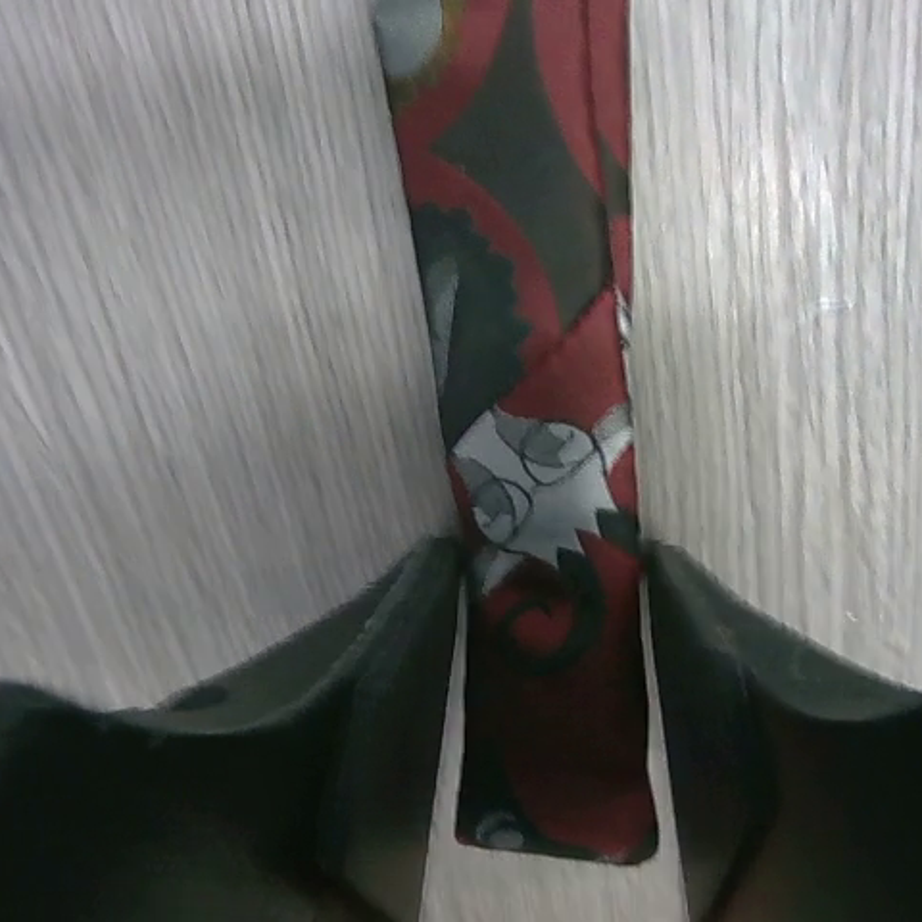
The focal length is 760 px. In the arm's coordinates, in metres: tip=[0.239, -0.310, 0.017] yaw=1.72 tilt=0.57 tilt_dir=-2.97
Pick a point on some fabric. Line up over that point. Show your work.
Fabric: at (509, 87)
Spot straight below the gripper: (551, 557)
Gap right in the picture ≈ -0.006 m
Gap up in the picture ≈ 0.083 m
Picture right, in the arm's axes = (cos(yaw), sin(yaw)) = (cos(1.72), sin(1.72)) = (-0.149, 0.989)
Picture up, in the arm's axes = (-sin(yaw), cos(yaw)) = (-0.989, -0.149)
Move = gap right × picture right + gap up × picture up = -0.006 × (-0.149, 0.989) + 0.083 × (-0.989, -0.149) = (-0.081, -0.018) m
Goal = tip + move = (0.239, -0.310) + (-0.081, -0.018) = (0.158, -0.328) m
Length of the move = √((-0.081)² + (-0.018)²) = 0.083 m
Lined up before moving (within 0.02 m)? 0.083 ≥ 0.02, so no
